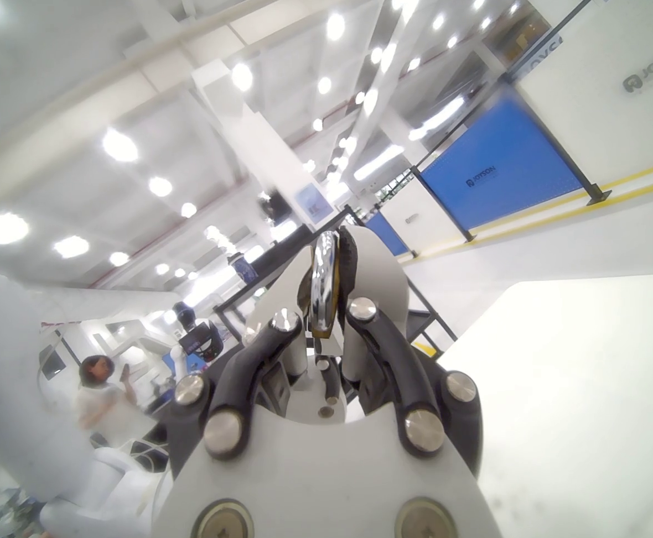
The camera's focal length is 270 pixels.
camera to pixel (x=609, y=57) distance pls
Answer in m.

1.207 m

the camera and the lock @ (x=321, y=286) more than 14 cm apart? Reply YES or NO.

NO

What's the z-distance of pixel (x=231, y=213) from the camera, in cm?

606.5 cm

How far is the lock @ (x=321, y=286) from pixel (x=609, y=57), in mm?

2262 mm

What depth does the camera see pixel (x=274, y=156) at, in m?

2.936 m

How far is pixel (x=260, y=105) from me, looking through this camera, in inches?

158.7 in

